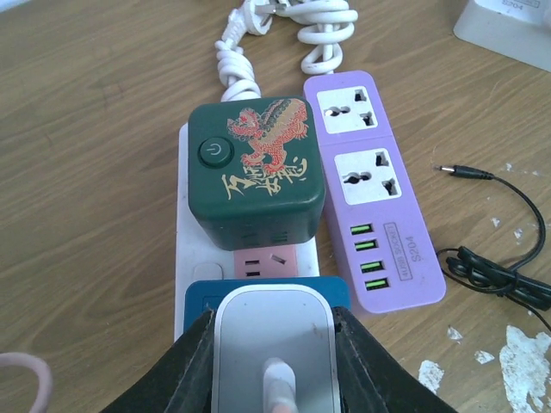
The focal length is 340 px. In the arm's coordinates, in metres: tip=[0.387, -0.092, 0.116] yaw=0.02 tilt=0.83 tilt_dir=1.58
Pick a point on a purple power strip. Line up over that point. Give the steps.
Purple power strip: pixel (387, 261)
Going straight down, the gripper lands at: (276, 331)
Error right in the picture ≈ 0.061 m
Error up in the picture ≈ 0.038 m
Picture right, in the arm's axes = (cos(yaw), sin(yaw)) = (cos(0.02), sin(0.02)) = (1.000, 0.020)
Picture up, in the arm's axes = (-sin(yaw), cos(yaw)) = (-0.020, 1.000)
Move = error right * picture right + error up * picture up = 0.061 * (1.000, 0.020) + 0.038 * (-0.020, 1.000) = (0.060, 0.039) m
Goal = tip + move = (0.387, -0.092) + (0.060, 0.039) = (0.447, -0.053) m
Length of the move = sqrt(0.060^2 + 0.039^2) = 0.072 m
Lined up before the move (within 0.02 m)? 0.072 >= 0.02, so no
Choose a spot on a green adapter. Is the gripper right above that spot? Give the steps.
Green adapter: pixel (256, 184)
Going straight down, the gripper lands at: (276, 331)
Error right in the picture ≈ -0.007 m
Error up in the picture ≈ 0.056 m
Picture right, in the arm's axes = (cos(yaw), sin(yaw)) = (cos(0.02), sin(0.02)) = (1.000, 0.020)
Picture up, in the arm's axes = (-sin(yaw), cos(yaw)) = (-0.020, 1.000)
Move = error right * picture right + error up * picture up = -0.007 * (1.000, 0.020) + 0.056 * (-0.020, 1.000) = (-0.008, 0.056) m
Goal = tip + move = (0.387, -0.092) + (-0.008, 0.056) = (0.379, -0.036) m
Length of the move = sqrt((-0.008)^2 + 0.056^2) = 0.057 m
Lined up (within 0.02 m)? 0.057 >= 0.02, so no
